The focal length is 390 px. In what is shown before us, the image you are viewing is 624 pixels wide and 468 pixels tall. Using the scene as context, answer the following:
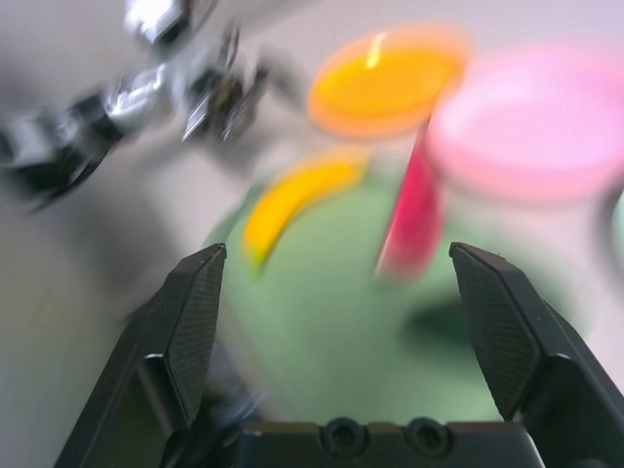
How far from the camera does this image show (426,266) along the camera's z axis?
327mm

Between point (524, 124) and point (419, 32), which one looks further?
point (419, 32)

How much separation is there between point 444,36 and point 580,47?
0.539 feet

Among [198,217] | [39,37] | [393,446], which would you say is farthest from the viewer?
[39,37]

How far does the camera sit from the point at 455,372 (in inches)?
10.26

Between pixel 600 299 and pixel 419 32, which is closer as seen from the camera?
pixel 600 299

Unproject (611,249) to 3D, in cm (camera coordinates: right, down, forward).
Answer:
(22.8, 1.1, 28.4)

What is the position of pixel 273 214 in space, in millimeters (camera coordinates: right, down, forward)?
(-34, -20, 392)

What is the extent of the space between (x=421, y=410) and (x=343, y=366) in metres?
0.063

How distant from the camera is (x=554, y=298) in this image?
0.272 m

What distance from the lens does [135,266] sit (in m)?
0.439

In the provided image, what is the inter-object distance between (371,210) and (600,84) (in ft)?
0.844

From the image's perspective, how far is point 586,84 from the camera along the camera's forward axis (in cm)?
38.7

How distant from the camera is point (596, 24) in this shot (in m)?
0.451

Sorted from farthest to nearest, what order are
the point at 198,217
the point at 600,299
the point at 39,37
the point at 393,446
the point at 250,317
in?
1. the point at 39,37
2. the point at 198,217
3. the point at 250,317
4. the point at 600,299
5. the point at 393,446

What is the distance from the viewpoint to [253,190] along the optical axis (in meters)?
0.467

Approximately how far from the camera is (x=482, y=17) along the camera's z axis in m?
0.531

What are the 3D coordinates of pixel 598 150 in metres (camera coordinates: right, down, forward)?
(0.264, -0.075, 0.344)

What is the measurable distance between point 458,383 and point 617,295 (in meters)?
0.126

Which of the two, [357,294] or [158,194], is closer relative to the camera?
[357,294]

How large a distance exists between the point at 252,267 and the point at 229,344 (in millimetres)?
84

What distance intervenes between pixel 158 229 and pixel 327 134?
0.244 metres

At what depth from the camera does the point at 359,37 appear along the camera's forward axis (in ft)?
1.941
